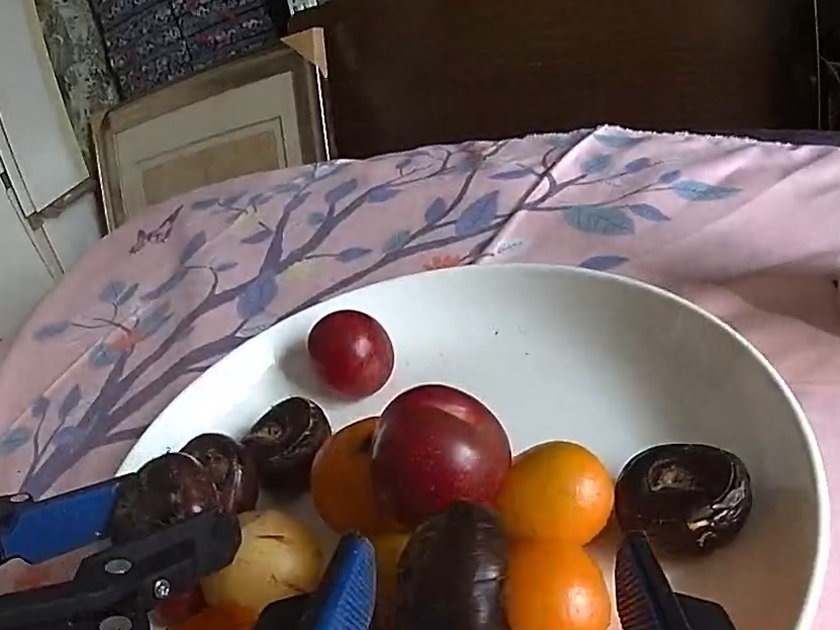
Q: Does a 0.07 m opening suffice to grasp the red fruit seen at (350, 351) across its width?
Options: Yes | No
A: Yes
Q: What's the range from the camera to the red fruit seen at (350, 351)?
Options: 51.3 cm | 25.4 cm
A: 25.4 cm
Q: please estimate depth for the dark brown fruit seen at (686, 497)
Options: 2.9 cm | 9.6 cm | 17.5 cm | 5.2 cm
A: 17.5 cm
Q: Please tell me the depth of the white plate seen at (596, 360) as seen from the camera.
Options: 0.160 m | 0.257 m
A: 0.257 m
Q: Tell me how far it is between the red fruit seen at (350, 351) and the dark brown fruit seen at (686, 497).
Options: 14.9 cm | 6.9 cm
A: 14.9 cm
